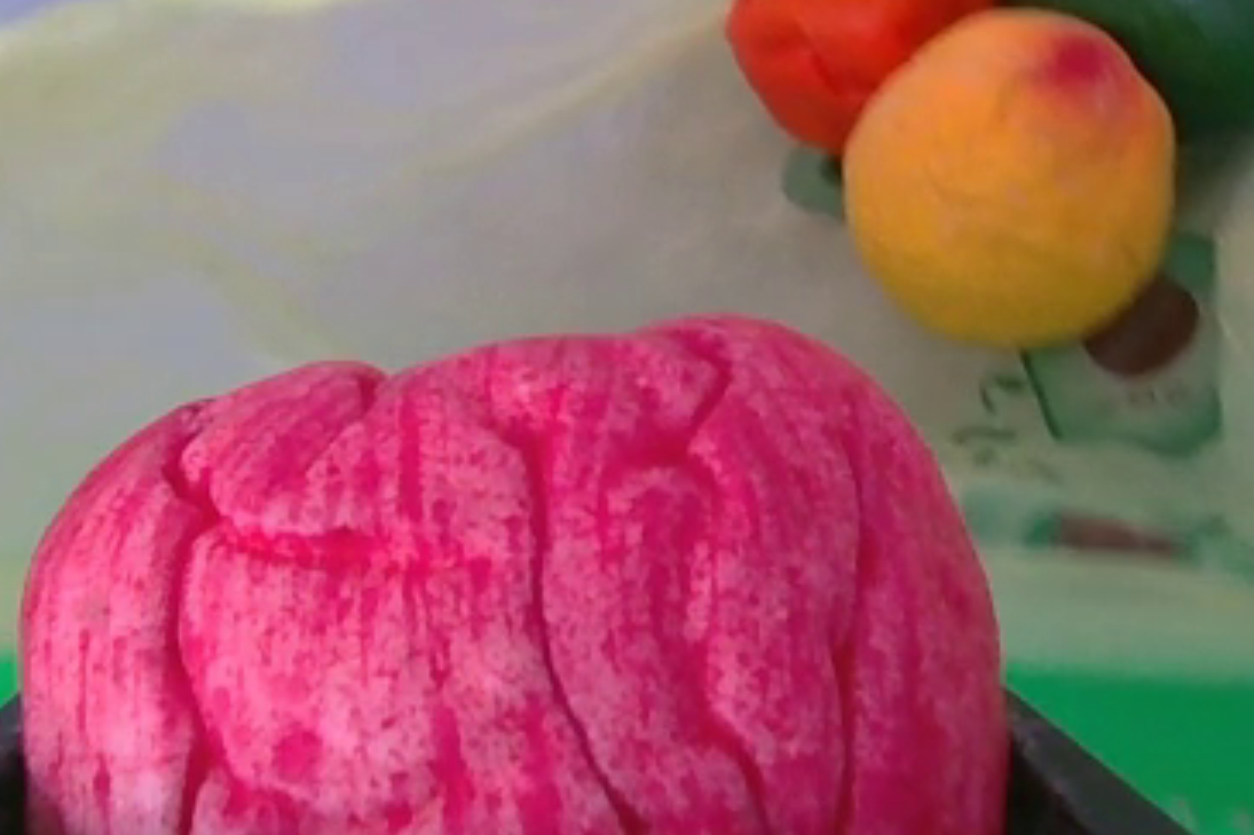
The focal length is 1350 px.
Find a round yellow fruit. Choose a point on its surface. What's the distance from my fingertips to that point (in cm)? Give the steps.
Where the fingertips would meet: pixel (512, 744), depth ≈ 9.5 cm
Round yellow fruit: pixel (1008, 163), depth ≈ 26.7 cm
Ahead = object depth - fingertip depth = 26.7 - 9.5 = 17.2 cm
Right of the fingertips ≈ 10.2 cm
Down from the fingertips ≈ -5.3 cm
Total distance = sqrt(ahead^2 + right^2 + down^2) = sqrt(17.2^2 + 10.2^2 + (-5.3)^2) = 20.7 cm
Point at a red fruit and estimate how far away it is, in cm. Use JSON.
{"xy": [513, 706], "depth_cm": 6.5}
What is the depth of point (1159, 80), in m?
0.294
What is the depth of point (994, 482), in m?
0.299
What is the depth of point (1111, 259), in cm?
27.4
